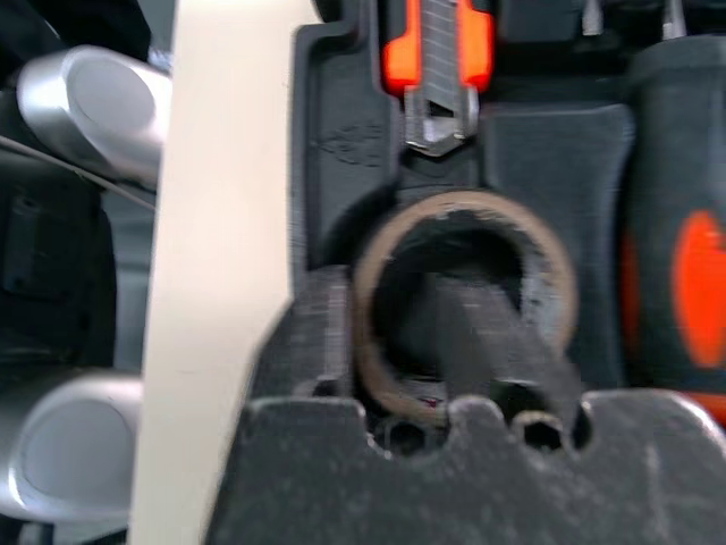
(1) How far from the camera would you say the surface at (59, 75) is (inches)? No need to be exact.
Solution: 12 inches
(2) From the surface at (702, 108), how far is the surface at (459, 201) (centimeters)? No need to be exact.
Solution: 6 centimeters
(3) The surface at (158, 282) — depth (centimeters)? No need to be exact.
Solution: 15 centimeters
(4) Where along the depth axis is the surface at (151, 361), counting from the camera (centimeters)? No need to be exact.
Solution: 15 centimeters
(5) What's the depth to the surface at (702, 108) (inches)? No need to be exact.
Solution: 4 inches
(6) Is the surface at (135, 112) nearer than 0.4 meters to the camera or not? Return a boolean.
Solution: true
